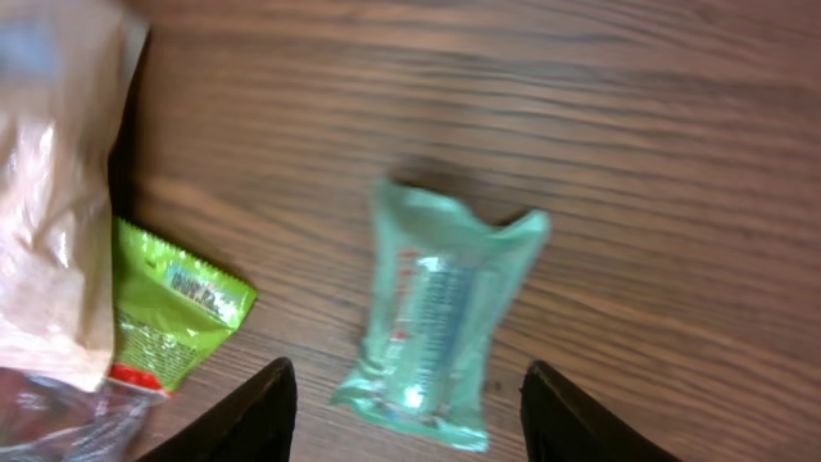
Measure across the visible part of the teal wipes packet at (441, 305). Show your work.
Real size ≈ 11.5 cm
Edge pixels: (415, 432), (463, 205)
Size in pixels = √((463 - 415)² + (432 - 205)²) = 232 px
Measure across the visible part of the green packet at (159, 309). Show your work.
Real size ≈ 7.8 cm
Edge pixels: (124, 381), (188, 253)
Size in pixels = √((188 - 124)² + (381 - 253)²) = 143 px
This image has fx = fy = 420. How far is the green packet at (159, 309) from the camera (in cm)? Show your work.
Distance = focal length · real size / size in pixels = 420 · 7.8 / 143 = 22.9 cm
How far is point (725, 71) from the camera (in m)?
0.183
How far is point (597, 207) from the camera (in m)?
0.201
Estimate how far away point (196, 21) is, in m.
0.198
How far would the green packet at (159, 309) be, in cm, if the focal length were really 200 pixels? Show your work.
Distance = focal length · real size / size in pixels = 200 · 7.8 / 143 = 10.9 cm
